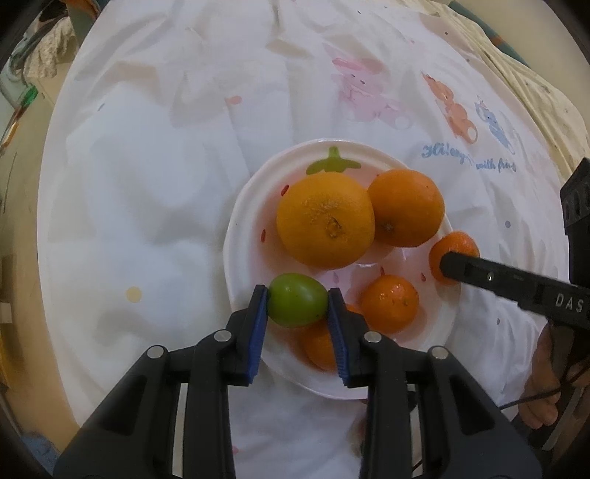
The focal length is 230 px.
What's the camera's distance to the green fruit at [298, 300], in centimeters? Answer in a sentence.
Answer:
The z-distance from the camera to the green fruit at [298, 300] is 10.7 centimeters.
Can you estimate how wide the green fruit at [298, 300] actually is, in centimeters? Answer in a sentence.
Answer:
The span of the green fruit at [298, 300] from edge to edge is 3.0 centimeters.
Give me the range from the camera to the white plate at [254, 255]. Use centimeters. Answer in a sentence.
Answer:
The white plate at [254, 255] sits 14.2 centimeters from the camera.
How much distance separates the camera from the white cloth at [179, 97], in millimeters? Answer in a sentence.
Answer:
From the viewpoint of this photo, the white cloth at [179, 97] is 161 millimeters away.
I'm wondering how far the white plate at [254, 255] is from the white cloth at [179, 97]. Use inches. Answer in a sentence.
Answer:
The white plate at [254, 255] lies at a distance from the white cloth at [179, 97] of about 6.4 inches.
